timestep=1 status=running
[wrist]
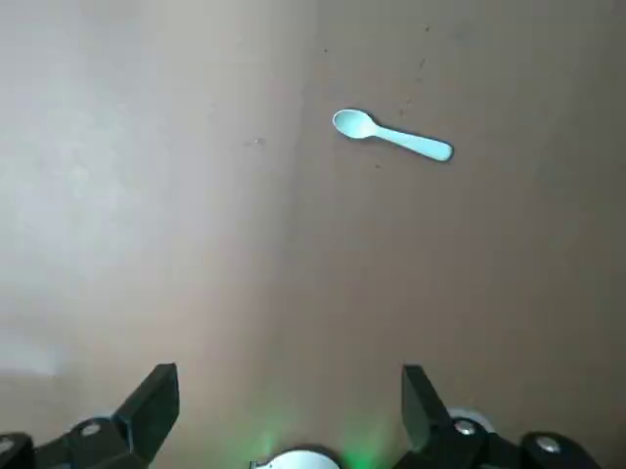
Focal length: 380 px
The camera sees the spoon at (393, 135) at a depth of 477mm.
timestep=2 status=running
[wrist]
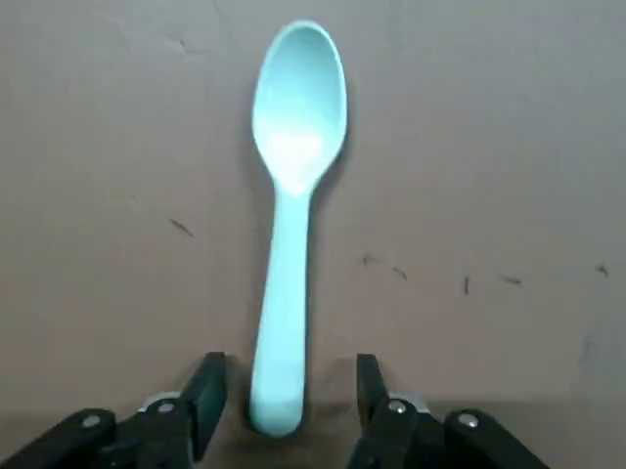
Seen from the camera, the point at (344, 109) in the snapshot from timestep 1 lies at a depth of 472mm.
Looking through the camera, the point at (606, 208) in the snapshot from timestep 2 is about 147mm away.
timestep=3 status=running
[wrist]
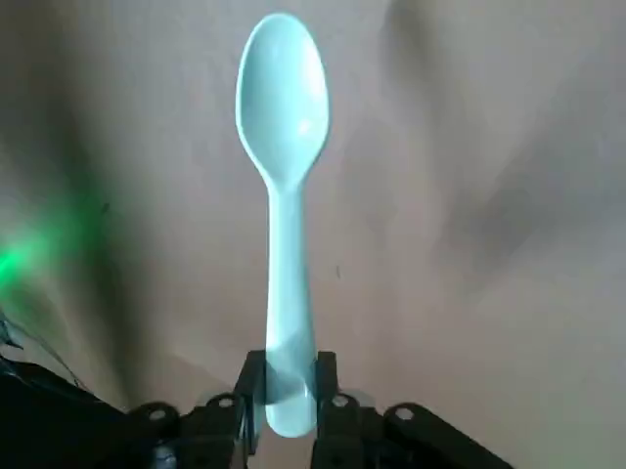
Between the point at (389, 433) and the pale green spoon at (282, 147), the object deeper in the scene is the pale green spoon at (282, 147).
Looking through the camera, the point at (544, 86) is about 146mm away.
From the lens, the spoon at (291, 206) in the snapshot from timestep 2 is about 141mm away.
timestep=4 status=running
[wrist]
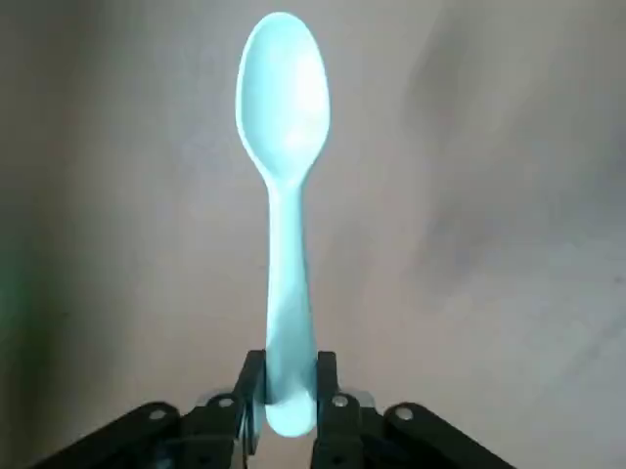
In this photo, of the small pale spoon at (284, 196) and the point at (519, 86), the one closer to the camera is the small pale spoon at (284, 196).
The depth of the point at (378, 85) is 228mm.
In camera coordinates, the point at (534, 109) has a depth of 218mm.
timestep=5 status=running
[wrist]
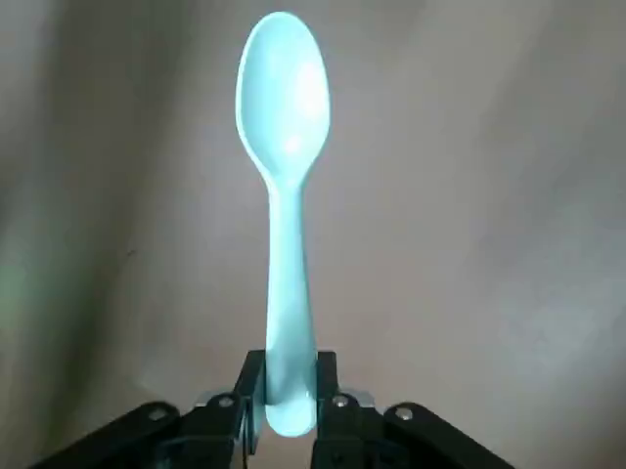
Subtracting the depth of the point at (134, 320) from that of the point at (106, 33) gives -98mm.
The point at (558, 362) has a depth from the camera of 382mm.
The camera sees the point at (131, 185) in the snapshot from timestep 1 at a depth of 513mm.
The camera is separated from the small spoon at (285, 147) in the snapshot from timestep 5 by 135mm.
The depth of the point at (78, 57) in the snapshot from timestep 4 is 255mm.
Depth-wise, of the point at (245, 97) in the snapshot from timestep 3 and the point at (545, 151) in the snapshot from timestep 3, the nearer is the point at (245, 97) in the snapshot from timestep 3.
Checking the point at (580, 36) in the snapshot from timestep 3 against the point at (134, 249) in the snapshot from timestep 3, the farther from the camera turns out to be the point at (134, 249) in the snapshot from timestep 3.
